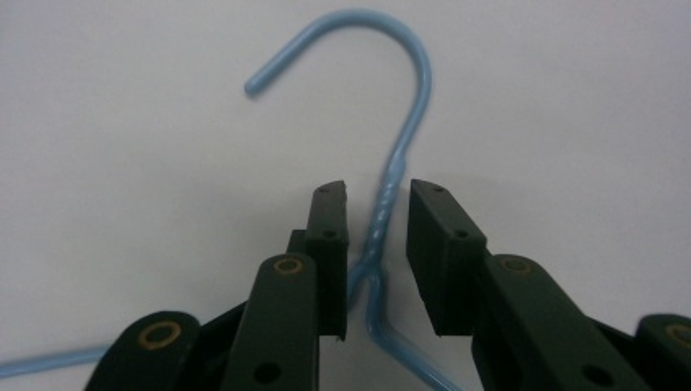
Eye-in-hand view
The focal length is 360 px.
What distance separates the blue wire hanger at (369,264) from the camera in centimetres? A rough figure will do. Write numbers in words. Eleven centimetres.
